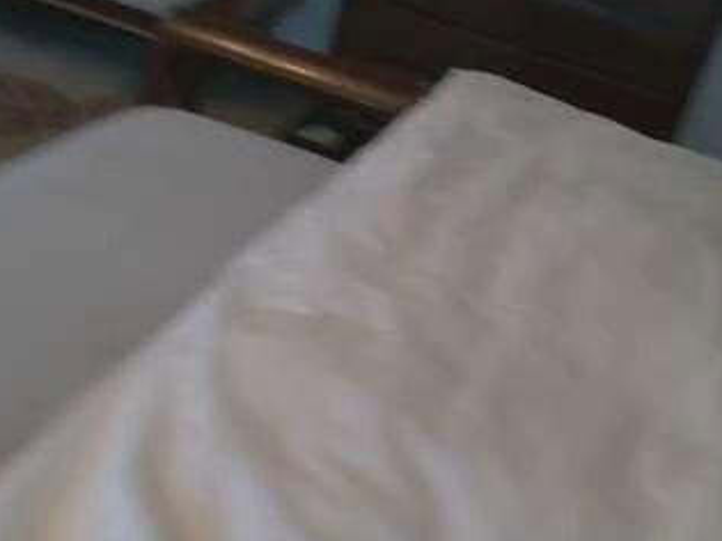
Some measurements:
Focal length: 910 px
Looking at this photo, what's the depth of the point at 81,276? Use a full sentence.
The range from the camera to the point at 81,276 is 97.3 cm.
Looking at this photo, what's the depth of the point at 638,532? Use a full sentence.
The range from the camera to the point at 638,532 is 52.0 cm.
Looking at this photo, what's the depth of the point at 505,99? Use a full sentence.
The range from the camera to the point at 505,99 is 142.7 cm.
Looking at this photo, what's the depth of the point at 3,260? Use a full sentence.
The range from the camera to the point at 3,260 is 96.5 cm.
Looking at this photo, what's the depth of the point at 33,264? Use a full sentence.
The range from the camera to the point at 33,264 is 97.1 cm.
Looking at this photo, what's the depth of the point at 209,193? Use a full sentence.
The range from the camera to the point at 209,193 is 125.7 cm.
